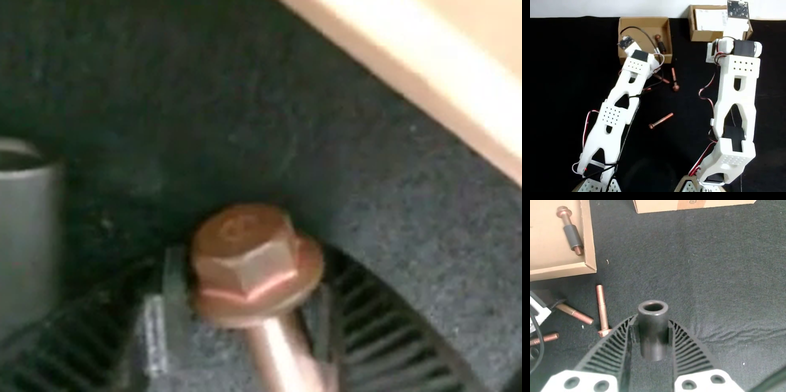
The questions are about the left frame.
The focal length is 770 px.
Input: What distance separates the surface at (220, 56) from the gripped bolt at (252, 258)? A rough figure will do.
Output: 1 inch
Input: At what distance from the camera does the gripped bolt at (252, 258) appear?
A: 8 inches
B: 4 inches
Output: B
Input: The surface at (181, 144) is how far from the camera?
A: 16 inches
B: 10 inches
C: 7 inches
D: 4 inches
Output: D
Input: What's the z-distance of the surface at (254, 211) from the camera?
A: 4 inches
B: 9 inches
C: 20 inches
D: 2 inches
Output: A
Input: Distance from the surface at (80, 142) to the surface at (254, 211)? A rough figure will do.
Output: 1 inch
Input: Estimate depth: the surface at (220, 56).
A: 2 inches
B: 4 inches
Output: B
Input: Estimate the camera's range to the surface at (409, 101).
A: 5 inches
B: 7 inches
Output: A
